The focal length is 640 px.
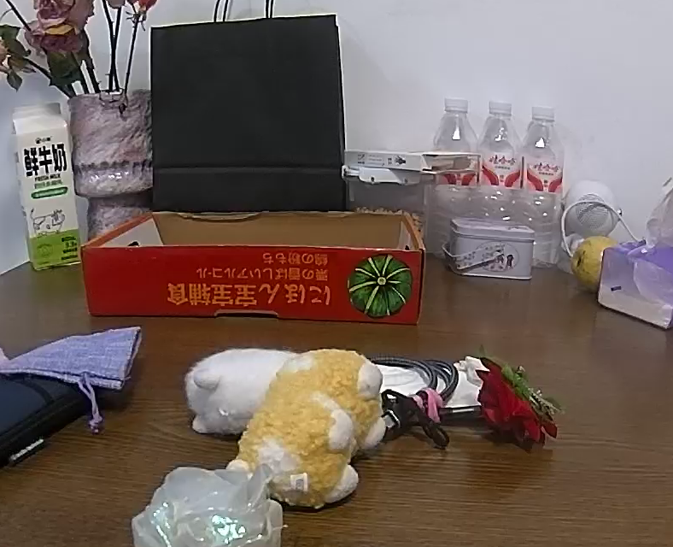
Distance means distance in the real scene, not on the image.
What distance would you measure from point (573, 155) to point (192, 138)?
53.7 cm

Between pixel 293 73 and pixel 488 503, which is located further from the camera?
pixel 293 73

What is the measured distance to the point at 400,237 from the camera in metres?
0.794

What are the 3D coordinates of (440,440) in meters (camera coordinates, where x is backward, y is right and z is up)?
(-0.368, 0.064, -0.097)

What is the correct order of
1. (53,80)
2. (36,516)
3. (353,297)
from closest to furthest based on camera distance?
(36,516)
(353,297)
(53,80)

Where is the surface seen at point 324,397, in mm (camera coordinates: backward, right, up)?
(-314, -5, -61)

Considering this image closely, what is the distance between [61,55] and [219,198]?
30.3 cm

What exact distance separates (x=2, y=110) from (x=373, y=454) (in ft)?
2.932

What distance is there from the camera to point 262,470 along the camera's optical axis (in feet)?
0.762

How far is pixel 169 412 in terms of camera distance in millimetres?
401

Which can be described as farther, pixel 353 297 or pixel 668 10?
pixel 668 10

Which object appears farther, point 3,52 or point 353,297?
point 3,52

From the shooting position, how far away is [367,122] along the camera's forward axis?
2.958ft

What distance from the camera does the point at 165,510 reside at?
21.7 centimetres

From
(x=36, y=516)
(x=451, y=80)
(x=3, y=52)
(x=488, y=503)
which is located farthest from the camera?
(x=451, y=80)

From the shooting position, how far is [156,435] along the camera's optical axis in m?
0.368

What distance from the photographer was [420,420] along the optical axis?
37.5 cm

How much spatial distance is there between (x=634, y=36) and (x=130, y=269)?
78.0 centimetres

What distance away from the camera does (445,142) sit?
0.882 m

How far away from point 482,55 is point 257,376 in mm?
684

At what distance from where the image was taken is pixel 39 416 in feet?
1.141

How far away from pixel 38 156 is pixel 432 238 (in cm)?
54.3

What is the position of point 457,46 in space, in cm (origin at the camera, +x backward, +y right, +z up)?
(-86.3, 18.0, 32.8)
